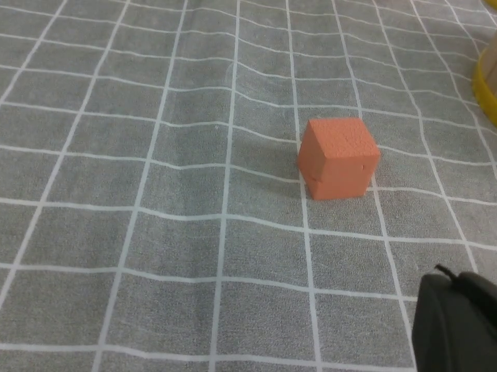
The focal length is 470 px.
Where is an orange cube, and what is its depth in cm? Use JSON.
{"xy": [340, 154], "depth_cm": 26.5}
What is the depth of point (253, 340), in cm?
21.3
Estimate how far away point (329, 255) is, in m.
0.256
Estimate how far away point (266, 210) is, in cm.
26.9
